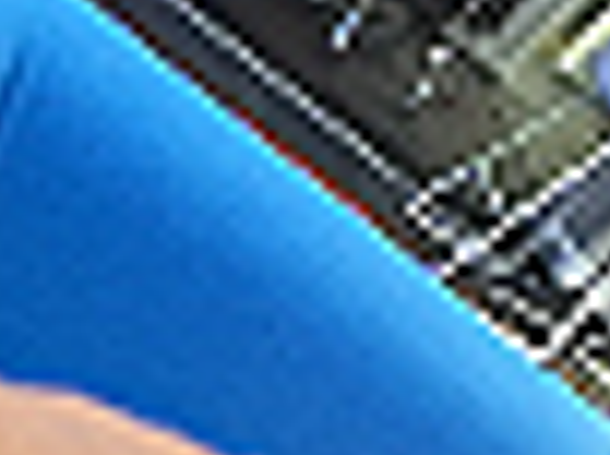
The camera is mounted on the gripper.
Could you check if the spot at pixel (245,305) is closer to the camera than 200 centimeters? Yes.
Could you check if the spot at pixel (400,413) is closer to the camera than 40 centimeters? No.
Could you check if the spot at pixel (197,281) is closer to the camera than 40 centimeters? No.
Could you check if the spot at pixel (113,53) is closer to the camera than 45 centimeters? No.
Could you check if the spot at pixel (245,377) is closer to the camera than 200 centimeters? Yes.
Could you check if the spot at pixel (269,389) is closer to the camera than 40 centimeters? No.
